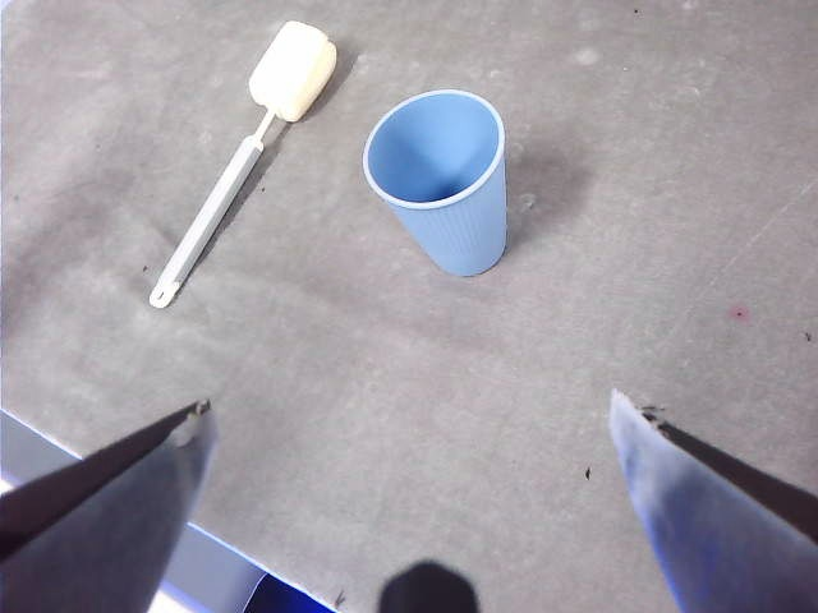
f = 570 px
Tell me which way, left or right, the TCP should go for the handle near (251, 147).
Left

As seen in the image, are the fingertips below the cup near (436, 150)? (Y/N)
Y

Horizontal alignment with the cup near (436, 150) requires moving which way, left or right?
Right

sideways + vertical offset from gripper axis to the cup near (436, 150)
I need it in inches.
Right: 0.5 in / up: 1.3 in

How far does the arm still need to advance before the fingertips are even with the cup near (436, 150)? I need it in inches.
About 10.3 in

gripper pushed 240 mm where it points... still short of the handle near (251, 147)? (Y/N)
Y

